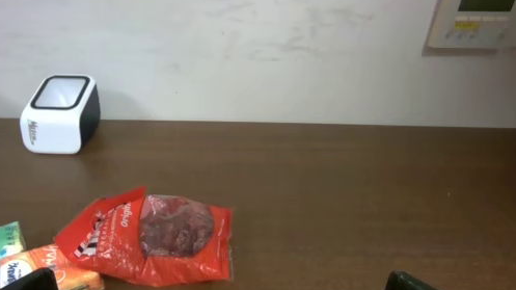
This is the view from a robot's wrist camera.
If you use the red bag at (x=150, y=237) as a reference, is the wall panel at (x=491, y=8) on the left or the right in the photo?
Answer:
Right
would the wall panel at (x=491, y=8) travel farther from the camera or closer to it on its way to the red bag at (x=150, y=237)?
Answer:
Closer
Tell me if the scanner at (x=59, y=113) is up or down from the red bag at (x=150, y=237) in this photo.
Answer:
Up
If someone dragged the red bag at (x=150, y=237) to the scanner at (x=59, y=113), would that drag bring the object closer to the camera or farther from it?
Answer:
Farther
Holding the camera still, in which sideways direction must the scanner at (x=59, y=113) be moved to be centred in the image?
Answer:
Right
